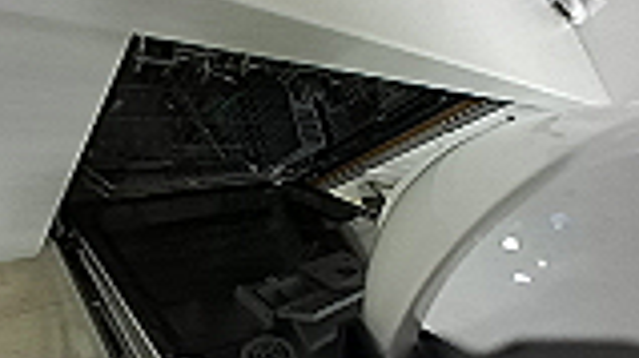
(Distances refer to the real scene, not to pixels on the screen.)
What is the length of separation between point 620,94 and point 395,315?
1106 millimetres

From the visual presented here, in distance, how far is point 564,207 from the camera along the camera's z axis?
6.47 inches

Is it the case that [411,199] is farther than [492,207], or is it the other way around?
[411,199]

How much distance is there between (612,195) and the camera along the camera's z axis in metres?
0.16

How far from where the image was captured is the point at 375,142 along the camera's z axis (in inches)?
35.22

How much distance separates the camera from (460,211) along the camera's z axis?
0.509 feet

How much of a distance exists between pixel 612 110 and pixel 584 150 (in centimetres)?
3.2

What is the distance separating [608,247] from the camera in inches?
6.55

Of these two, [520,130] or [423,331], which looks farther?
[520,130]

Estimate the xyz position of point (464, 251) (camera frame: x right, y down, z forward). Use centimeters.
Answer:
(5.6, 2.8, 14.3)

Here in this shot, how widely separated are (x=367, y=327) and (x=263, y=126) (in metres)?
0.80

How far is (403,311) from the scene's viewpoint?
129 mm

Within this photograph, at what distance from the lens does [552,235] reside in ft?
0.56

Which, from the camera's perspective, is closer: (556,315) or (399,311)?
(399,311)

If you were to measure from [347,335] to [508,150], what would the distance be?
0.361ft

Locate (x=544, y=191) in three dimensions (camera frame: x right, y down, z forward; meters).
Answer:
(0.095, 0.005, 0.155)

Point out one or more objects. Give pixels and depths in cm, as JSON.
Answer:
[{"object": "round white plastic bowl", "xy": [544, 259], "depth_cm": 17.6}]

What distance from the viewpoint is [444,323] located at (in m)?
0.18
